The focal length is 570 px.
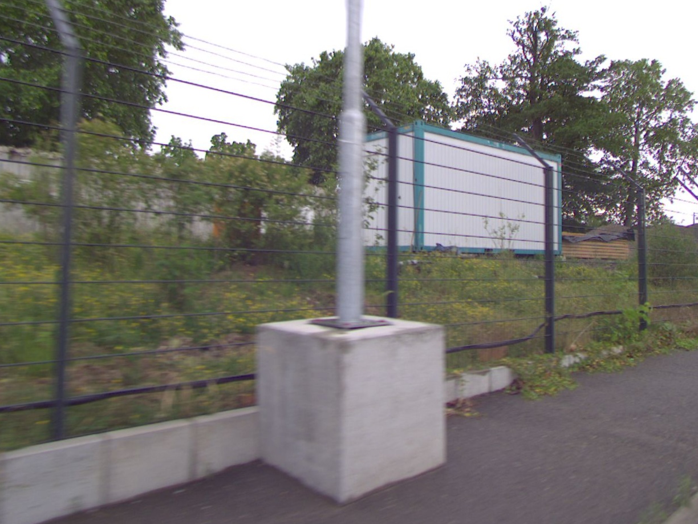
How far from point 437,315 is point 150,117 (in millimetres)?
41307

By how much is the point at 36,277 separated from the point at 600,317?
665 cm

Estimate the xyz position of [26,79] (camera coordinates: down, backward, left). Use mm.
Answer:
(-906, -2899, 1663)

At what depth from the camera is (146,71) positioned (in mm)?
3437

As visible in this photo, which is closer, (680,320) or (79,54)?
(79,54)

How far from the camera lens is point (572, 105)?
56891mm

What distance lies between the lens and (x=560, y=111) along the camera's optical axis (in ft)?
177

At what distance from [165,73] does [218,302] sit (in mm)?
2653

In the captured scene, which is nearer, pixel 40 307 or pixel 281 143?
pixel 40 307

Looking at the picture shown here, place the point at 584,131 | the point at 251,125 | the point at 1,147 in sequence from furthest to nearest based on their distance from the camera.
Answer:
the point at 584,131, the point at 1,147, the point at 251,125

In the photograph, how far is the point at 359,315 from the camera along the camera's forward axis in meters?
7.62

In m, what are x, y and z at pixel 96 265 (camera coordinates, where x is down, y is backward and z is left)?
(0.04, -6.84, 3.03)

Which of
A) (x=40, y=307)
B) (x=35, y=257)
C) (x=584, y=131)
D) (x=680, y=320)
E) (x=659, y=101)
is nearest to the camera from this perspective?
(x=40, y=307)

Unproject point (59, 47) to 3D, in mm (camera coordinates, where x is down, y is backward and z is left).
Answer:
(-1100, -2983, 1544)

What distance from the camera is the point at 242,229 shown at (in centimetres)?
837

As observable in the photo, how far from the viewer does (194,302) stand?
571 centimetres

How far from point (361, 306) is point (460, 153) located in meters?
6.80

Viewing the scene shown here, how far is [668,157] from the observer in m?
57.0

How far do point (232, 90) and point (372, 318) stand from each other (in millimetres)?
4480

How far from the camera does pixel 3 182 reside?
5.85 m

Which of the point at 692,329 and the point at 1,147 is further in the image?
the point at 1,147

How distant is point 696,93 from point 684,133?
20.8ft

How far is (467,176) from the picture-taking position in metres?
13.4
